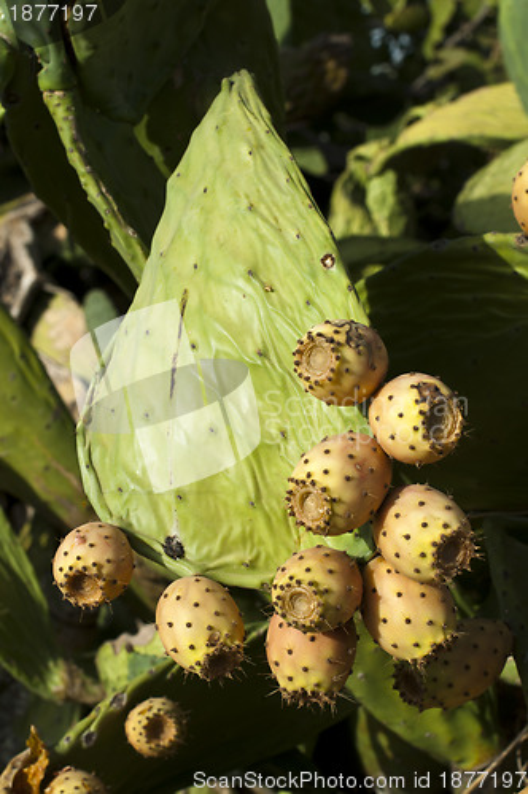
Input: Next, the distance between the prickly pear fruit @ (457, 666) and the large green cactus pad @ (217, 358).
A) 22.9 cm
B) 106.0 cm
C) 49.3 cm
Output: A) 22.9 cm
Input: I want the one farther from the camera, the prickly pear fruit @ (457, 666) or point (40, 651).
A) the prickly pear fruit @ (457, 666)
B) point (40, 651)
Output: B) point (40, 651)
Input: Quick one: depth of point (266, 64)?
A) 27.0 cm
B) 51.7 cm
C) 14.1 cm
D) 99.0 cm
Output: D) 99.0 cm
Input: Compute the depth of point (180, 620) in camera coordinates.
A) 49.6 cm
B) 109.3 cm
C) 73.6 cm
Output: C) 73.6 cm
Input: Quick one: depth of the large green cactus pad @ (217, 358)?
A) 284.0 cm
B) 80.7 cm
C) 151.4 cm
Output: B) 80.7 cm
Input: what depth is point (506, 648) at
A) 135.5 cm
B) 84.9 cm
Output: B) 84.9 cm
